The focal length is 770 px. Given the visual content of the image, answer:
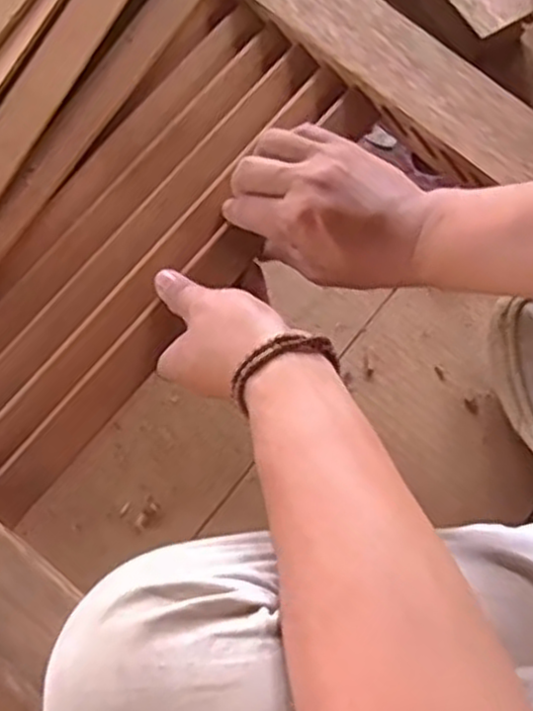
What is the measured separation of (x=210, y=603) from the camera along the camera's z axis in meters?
0.35

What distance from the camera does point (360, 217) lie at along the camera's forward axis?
1.474ft

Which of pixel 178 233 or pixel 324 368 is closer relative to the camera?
pixel 324 368

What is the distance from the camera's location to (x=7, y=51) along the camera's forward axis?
494 mm

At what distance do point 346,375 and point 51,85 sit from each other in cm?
31.7

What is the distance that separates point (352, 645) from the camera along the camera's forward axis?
0.32 metres

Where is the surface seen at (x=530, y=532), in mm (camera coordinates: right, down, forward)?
(166, 111, 499)

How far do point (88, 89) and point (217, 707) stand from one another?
0.40 meters

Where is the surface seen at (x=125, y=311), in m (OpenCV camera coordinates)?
(-0.094, -0.029, 0.504)

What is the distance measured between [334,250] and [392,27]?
196 mm

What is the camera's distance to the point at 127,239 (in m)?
0.53

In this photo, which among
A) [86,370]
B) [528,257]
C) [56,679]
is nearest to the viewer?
[56,679]

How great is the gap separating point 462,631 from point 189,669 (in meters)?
0.12

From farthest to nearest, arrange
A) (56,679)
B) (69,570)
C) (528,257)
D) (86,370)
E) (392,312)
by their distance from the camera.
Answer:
1. (392,312)
2. (69,570)
3. (86,370)
4. (528,257)
5. (56,679)

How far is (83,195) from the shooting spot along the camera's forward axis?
525mm

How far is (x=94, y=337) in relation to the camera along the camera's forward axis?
0.51 meters

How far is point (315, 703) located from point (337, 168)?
0.958ft

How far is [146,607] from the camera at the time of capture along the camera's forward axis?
1.146 ft

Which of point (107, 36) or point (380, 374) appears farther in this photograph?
point (380, 374)

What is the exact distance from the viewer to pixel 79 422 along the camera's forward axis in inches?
19.28

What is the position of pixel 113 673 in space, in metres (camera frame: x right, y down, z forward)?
(-0.065, 0.135, 0.325)

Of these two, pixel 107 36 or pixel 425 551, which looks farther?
pixel 107 36

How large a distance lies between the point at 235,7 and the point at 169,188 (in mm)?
143
